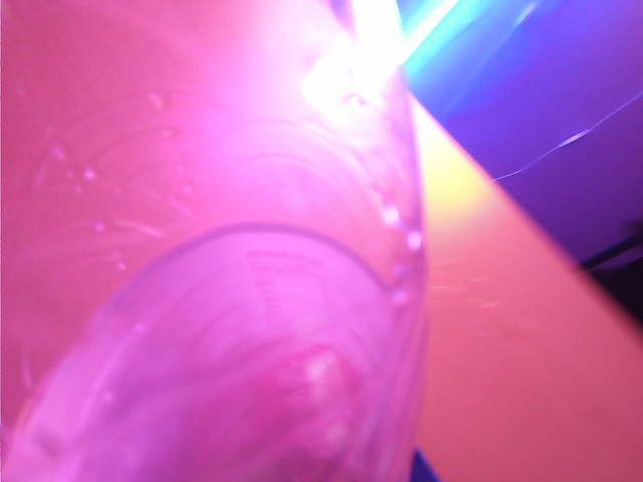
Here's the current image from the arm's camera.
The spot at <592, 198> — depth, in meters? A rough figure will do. 1.55 meters.
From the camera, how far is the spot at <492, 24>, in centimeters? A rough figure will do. 148 centimeters.
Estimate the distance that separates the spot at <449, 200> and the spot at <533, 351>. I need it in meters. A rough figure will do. 0.16 meters.
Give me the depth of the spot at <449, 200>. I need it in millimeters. 469 millimeters.
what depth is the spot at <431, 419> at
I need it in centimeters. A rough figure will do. 31 centimeters.
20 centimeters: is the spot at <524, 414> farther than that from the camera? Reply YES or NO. YES.
